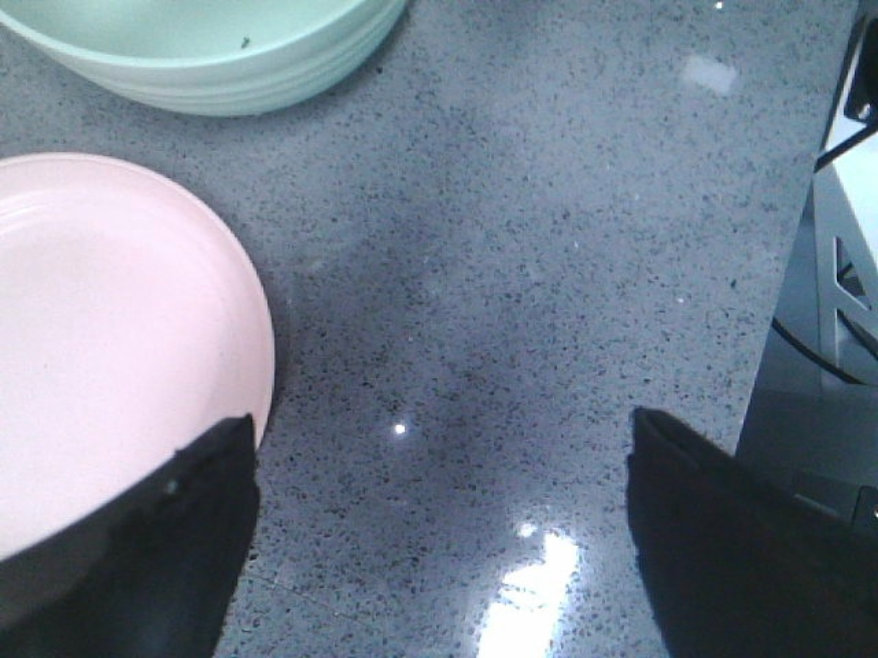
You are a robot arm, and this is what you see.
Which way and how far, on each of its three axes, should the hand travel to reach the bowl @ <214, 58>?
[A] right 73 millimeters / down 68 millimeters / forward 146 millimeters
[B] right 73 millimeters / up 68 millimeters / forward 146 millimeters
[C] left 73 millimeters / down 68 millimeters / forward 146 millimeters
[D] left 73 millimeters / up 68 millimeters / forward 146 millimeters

[D]

